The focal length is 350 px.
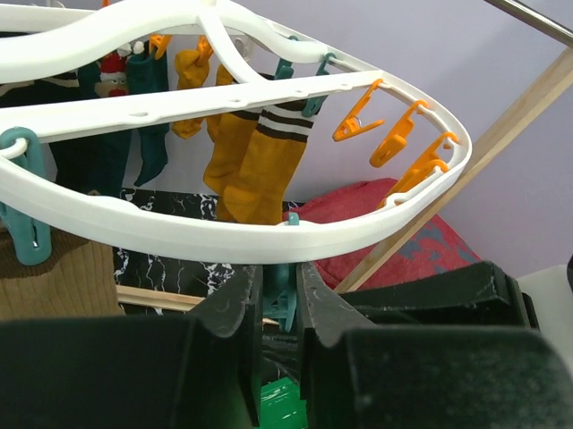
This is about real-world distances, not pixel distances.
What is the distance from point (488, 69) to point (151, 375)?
86.8 centimetres

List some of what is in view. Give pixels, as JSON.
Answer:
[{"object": "teal clip", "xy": [283, 295]}]

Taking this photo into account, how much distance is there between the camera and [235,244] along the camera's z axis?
0.117 metres

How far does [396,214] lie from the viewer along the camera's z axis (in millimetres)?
157

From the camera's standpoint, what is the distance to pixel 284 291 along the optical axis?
14.2 cm

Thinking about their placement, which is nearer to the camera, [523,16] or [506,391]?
[506,391]

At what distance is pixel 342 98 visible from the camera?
0.678m

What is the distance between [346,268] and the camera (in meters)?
0.694

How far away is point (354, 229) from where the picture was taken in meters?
0.137

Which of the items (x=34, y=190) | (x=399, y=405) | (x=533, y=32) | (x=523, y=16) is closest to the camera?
(x=399, y=405)

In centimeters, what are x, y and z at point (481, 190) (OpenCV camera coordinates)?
(49.9, -7.0, 89.4)

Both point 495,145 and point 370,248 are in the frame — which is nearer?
point 495,145

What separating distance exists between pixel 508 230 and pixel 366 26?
0.586 meters

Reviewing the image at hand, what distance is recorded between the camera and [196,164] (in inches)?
28.22

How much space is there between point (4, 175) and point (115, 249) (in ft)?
1.785

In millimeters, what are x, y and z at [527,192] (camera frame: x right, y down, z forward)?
(552, -58, 795)

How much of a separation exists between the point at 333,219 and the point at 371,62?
300mm

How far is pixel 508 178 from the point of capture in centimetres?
83.4
